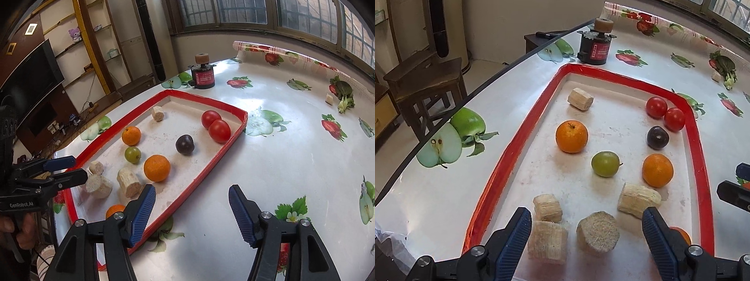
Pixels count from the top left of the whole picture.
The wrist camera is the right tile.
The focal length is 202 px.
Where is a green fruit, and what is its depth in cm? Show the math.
Pixel: (604, 164)
Opposite edges: (591, 164), (621, 164)
Span in pixels = 621 - 591 = 30 px
Actual span ≈ 3.0 cm
Distance = focal length × actual span / span in pixels = 202 × 3.0 / 30 = 20.2 cm
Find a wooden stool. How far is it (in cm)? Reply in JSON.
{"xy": [428, 80], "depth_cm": 71.4}
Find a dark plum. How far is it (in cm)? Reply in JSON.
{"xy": [658, 137], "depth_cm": 22.9}
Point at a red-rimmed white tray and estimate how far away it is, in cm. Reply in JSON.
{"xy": [704, 169], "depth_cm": 20.2}
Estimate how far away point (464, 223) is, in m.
0.150
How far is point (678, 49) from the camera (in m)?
0.524
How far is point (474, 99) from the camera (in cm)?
21.9
